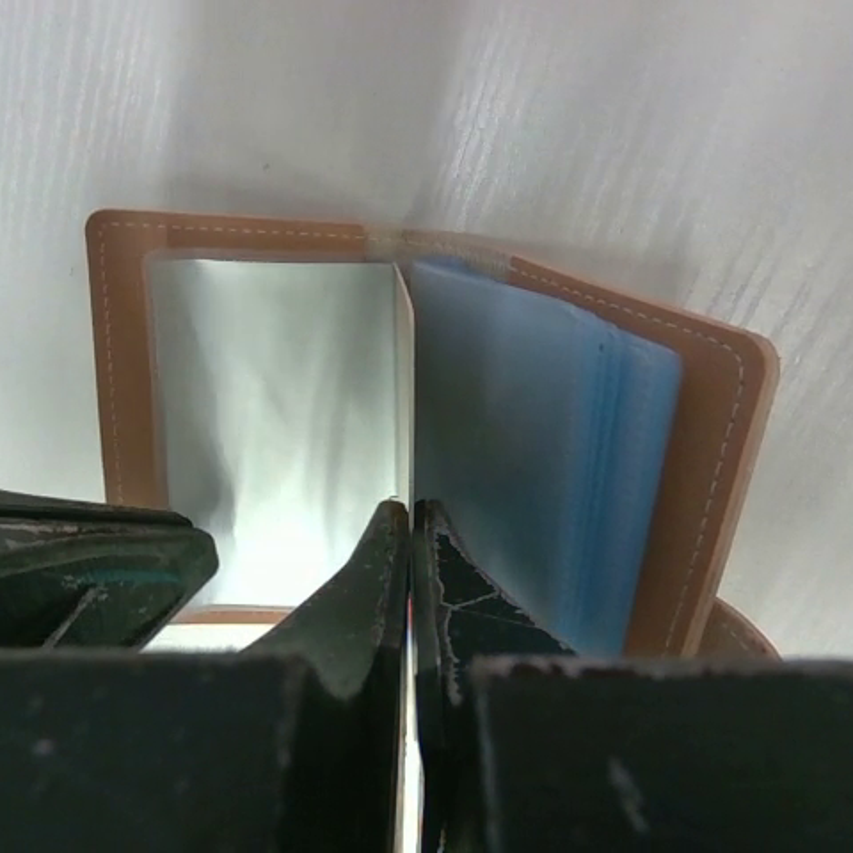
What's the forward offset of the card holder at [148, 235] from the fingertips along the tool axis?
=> 2.6 in.
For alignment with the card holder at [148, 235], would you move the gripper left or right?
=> Left.
